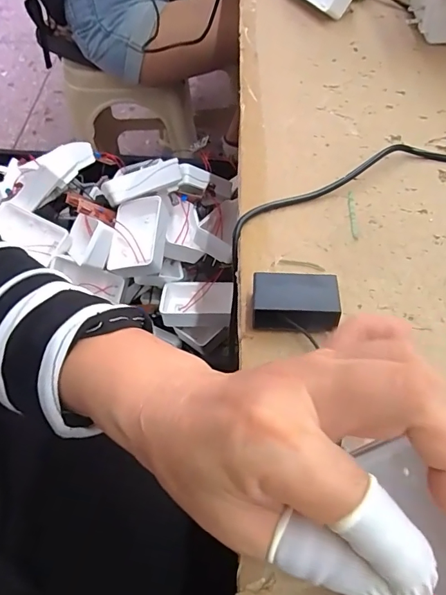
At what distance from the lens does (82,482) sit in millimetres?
368

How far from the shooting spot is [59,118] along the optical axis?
1860 millimetres

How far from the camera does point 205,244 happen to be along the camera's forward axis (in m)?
0.51

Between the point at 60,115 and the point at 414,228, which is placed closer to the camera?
the point at 414,228

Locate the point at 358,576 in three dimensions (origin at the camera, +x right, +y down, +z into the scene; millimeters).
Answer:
(44, 89, 133)

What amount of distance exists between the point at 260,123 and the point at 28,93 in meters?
1.85

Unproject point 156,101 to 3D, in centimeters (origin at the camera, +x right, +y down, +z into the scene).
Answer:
(-15.9, -48.4, 109.3)

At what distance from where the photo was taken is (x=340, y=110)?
37.4 centimetres

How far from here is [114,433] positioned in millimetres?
195

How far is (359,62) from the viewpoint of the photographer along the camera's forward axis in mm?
416

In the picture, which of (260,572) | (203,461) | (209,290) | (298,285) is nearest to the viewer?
(203,461)

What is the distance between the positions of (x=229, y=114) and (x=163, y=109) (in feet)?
1.33

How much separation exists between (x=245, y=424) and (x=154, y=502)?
28.5cm

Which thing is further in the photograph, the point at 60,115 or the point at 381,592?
the point at 60,115

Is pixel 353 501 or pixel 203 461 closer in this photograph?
pixel 353 501

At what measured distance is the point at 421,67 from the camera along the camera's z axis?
1.381 feet

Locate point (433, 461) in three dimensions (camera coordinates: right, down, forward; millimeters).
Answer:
(64, 50, 124)

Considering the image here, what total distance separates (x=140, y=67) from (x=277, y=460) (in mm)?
995

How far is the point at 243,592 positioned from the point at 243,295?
15.0 centimetres

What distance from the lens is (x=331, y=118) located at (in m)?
0.37

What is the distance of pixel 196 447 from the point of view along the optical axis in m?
0.15

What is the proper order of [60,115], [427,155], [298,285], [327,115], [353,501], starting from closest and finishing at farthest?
[353,501] → [298,285] → [427,155] → [327,115] → [60,115]
